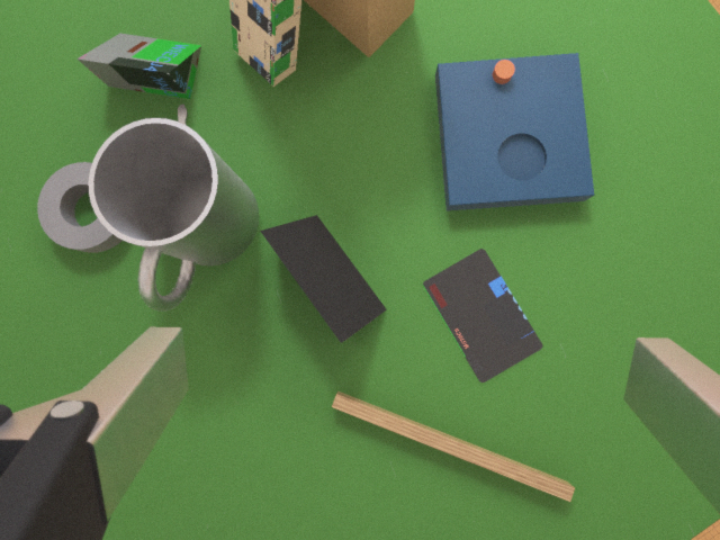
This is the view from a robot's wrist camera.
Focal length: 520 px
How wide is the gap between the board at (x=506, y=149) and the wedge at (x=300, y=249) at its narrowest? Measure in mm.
81 mm
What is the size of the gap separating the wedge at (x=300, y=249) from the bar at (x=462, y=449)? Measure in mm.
38 mm
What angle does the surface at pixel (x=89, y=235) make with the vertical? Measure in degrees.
90°
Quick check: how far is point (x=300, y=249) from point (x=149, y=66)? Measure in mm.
172 mm
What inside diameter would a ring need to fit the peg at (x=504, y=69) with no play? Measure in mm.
14 mm
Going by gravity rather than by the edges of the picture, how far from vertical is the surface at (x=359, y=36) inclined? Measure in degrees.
0°
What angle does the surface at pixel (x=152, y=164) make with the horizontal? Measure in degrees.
90°
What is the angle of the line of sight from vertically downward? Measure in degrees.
6°
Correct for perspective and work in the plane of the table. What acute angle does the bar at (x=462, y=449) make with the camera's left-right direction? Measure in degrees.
21°
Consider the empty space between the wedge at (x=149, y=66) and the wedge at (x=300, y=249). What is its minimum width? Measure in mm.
135 mm
